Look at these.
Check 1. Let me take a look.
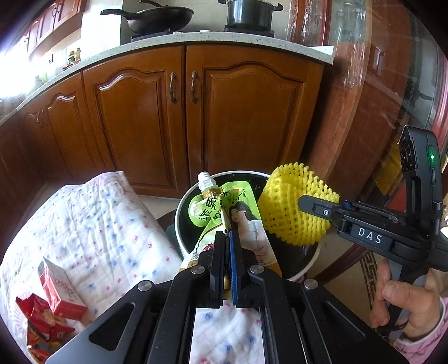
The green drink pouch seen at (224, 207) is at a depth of 0.150 meters.
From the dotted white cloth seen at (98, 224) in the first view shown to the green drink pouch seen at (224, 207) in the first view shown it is 0.236 meters.
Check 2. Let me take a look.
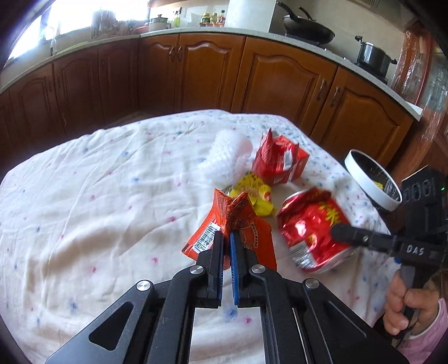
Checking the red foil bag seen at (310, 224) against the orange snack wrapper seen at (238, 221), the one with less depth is the orange snack wrapper.
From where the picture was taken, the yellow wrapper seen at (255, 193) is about 0.212 meters away.
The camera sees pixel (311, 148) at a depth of 0.398 meters.
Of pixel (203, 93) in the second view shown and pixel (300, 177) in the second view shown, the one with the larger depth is pixel (203, 93) in the second view shown.
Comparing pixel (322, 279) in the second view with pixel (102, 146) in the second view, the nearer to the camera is pixel (322, 279) in the second view.
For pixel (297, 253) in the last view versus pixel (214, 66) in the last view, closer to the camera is pixel (297, 253) in the last view.
